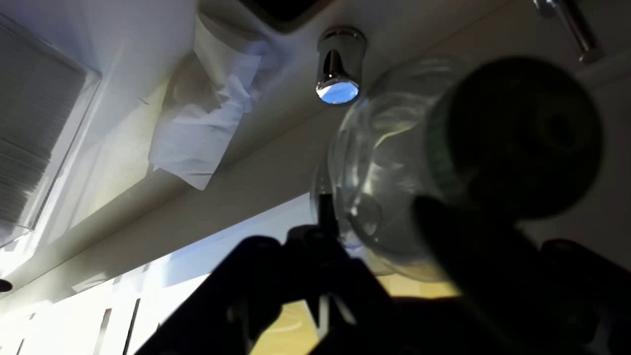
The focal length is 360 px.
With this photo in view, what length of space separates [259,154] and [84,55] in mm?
211

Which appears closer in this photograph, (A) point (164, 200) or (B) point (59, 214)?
(A) point (164, 200)

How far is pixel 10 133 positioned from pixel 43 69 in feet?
0.240

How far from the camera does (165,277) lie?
62.4 centimetres

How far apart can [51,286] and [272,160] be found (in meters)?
0.740

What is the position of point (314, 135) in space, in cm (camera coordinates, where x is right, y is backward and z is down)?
(-0.4, -41.1, -4.9)

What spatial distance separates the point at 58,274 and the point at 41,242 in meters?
0.119

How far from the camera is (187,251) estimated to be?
51.3 cm

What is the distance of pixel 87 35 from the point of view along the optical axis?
1.097ft

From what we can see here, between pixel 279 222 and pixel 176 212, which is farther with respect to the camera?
pixel 176 212

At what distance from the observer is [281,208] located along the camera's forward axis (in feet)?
1.332

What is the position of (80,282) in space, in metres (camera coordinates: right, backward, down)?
(-0.480, -0.729, 0.209)

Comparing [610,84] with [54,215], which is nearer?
[610,84]

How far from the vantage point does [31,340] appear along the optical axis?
113.0 centimetres

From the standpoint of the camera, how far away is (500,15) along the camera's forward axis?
0.310 meters

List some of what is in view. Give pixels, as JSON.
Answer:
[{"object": "round green cap", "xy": [525, 133]}]

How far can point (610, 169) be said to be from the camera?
233 millimetres

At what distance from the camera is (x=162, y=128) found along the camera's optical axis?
39.5 cm
